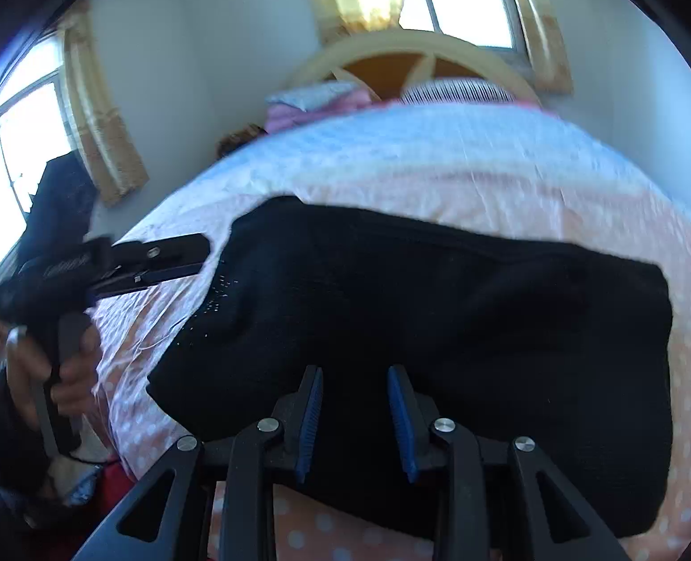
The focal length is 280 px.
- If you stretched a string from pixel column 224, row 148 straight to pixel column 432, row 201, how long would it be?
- Roughly 1939 mm.
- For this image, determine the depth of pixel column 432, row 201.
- 286 mm from the camera.
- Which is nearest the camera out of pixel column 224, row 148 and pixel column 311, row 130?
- pixel column 311, row 130
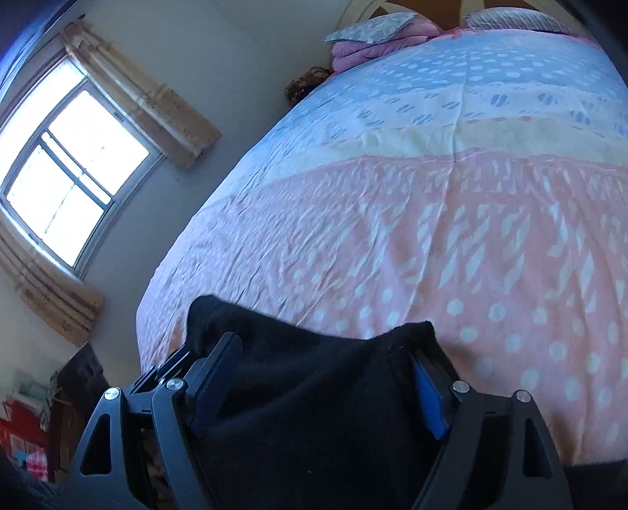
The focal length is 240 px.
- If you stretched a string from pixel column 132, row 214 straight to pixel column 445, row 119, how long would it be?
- Roughly 1657 mm.
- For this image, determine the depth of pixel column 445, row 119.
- 225 mm from the camera.
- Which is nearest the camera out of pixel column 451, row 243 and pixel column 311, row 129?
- pixel column 451, row 243
